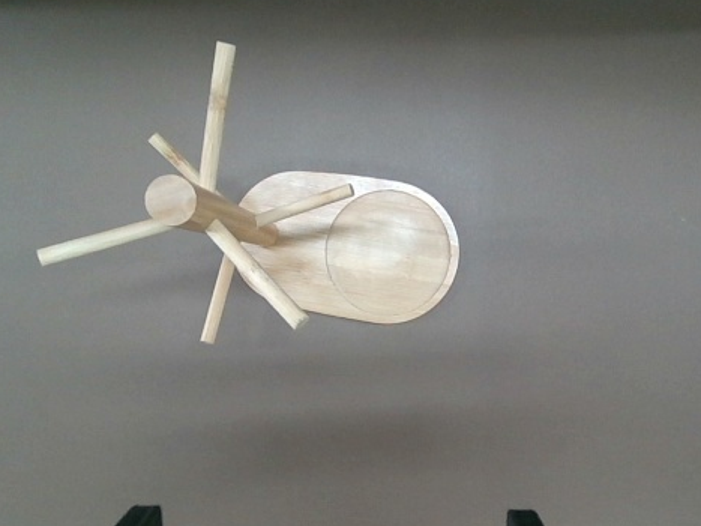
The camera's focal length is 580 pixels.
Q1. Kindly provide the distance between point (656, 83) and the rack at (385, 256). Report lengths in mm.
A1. The distance is about 314mm.

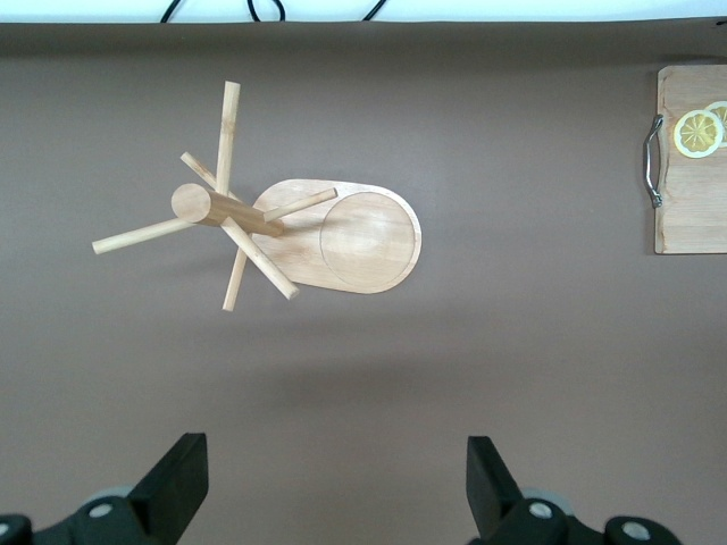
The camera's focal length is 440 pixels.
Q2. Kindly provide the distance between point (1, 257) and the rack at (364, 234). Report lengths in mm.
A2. The distance is about 458mm.

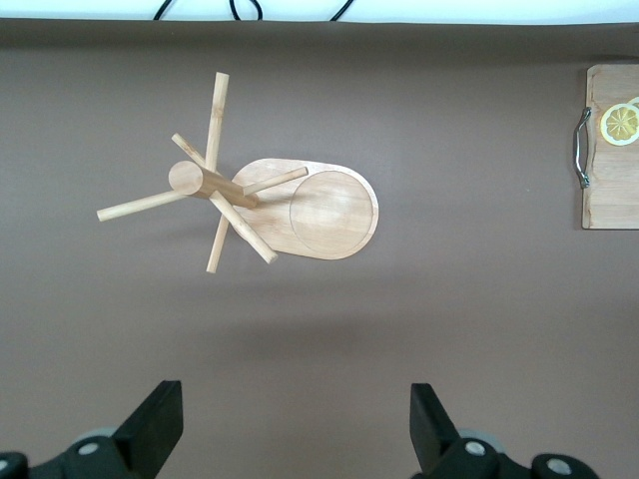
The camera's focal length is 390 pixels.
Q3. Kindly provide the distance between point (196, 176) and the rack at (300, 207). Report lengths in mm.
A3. The distance is about 294mm.

